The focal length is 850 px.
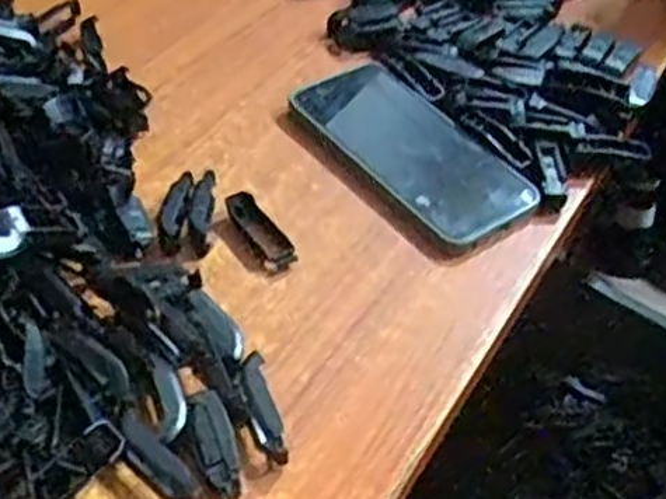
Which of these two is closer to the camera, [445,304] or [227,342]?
[227,342]

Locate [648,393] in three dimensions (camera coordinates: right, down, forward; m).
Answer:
(0.313, 0.143, 0.829)

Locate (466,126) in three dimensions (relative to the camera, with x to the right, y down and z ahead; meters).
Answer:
(0.085, -0.079, 0.541)

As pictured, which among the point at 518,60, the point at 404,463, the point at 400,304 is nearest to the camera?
the point at 404,463

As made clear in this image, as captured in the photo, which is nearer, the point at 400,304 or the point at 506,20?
the point at 400,304

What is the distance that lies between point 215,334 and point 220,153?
0.156m

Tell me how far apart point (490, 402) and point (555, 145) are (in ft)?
1.235

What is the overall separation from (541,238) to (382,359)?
13.5cm

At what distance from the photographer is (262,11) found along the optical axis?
2.116ft

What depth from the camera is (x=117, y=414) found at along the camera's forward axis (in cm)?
38.0

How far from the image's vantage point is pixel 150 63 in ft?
1.960

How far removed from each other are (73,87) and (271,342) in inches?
8.46

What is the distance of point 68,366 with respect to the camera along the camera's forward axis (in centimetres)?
38.5

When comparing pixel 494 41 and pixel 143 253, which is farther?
pixel 494 41

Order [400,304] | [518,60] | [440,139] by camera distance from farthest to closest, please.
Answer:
[518,60]
[440,139]
[400,304]

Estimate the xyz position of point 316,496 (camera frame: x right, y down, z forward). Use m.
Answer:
(-0.007, 0.109, 0.374)

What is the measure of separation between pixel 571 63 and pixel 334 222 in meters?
0.230

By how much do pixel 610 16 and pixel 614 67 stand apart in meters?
0.121

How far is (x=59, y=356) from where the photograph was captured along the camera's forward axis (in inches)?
15.21

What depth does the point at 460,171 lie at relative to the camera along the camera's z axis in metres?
0.509

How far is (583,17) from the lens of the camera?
2.336 ft

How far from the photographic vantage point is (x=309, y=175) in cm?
52.2

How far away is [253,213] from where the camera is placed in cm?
48.6
